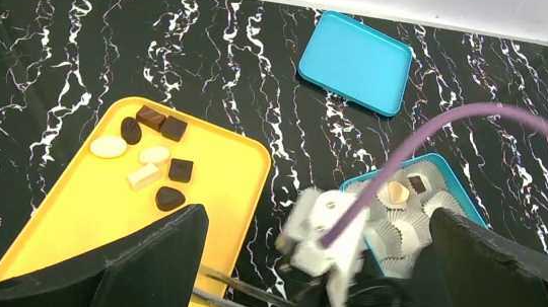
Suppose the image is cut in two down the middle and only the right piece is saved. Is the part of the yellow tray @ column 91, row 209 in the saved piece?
no
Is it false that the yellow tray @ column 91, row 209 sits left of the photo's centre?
no
